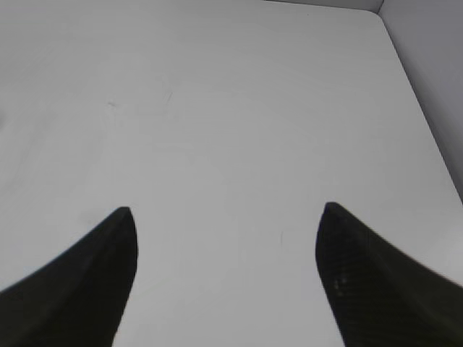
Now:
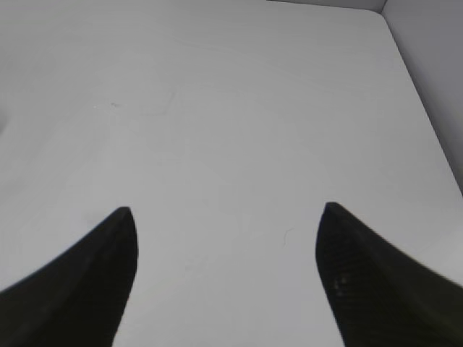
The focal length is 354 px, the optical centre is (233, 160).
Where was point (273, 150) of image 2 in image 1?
[272, 150]
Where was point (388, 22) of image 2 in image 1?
[385, 22]
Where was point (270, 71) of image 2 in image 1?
[268, 71]
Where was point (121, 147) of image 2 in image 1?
[119, 147]
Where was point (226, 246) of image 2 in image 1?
[225, 247]
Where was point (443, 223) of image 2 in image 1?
[441, 223]
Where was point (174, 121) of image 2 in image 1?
[173, 121]
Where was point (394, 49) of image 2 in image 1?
[391, 49]
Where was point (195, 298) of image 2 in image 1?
[195, 299]
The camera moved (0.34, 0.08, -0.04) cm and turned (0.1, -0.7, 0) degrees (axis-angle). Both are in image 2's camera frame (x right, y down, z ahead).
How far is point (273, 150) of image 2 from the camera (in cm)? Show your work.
Match in image 1: (272, 150)
Lens distortion: small
With the camera's turn undone = (272, 150) rotated by (-0.1, 0.7, 0) degrees = (276, 151)
Shift in x = 276 - 273 = 3 px, too small to triangulate
Estimated depth ≈ 41.3 cm
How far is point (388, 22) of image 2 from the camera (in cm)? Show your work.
Match in image 1: (385, 22)
Lens distortion: small
With the camera's turn undone = (385, 22) rotated by (-0.1, 0.7, 0) degrees = (390, 22)
Shift in x = 390 - 388 = 2 px, too small to triangulate
Estimated depth ≈ 61.5 cm
